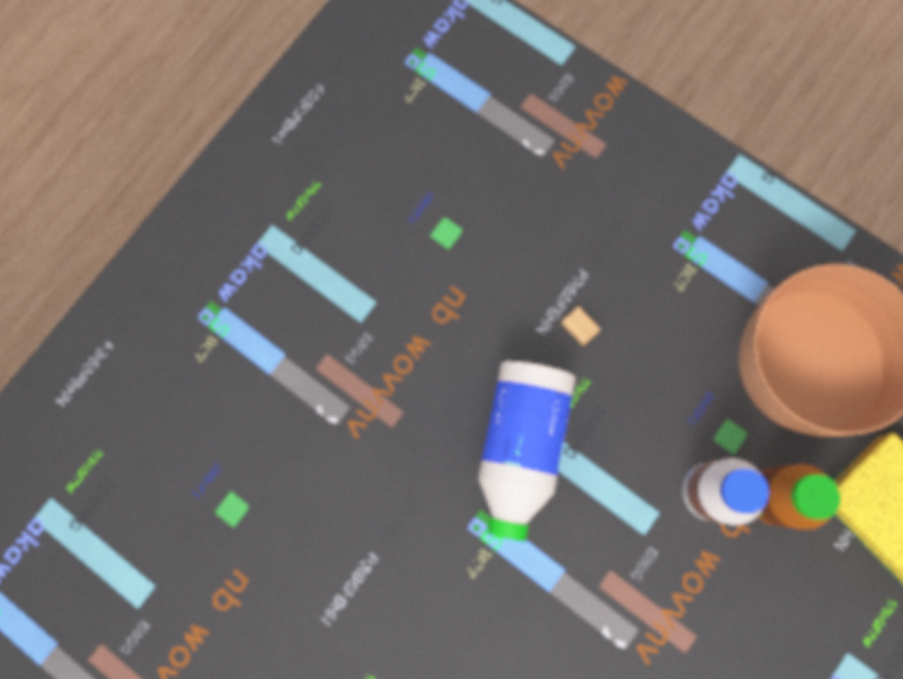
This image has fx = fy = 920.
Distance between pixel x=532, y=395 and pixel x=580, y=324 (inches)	3.5 inches
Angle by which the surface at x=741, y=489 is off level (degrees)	0°
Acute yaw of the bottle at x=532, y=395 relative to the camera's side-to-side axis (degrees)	78°
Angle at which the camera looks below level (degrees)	80°
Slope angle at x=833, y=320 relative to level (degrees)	0°
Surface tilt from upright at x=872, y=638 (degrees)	90°
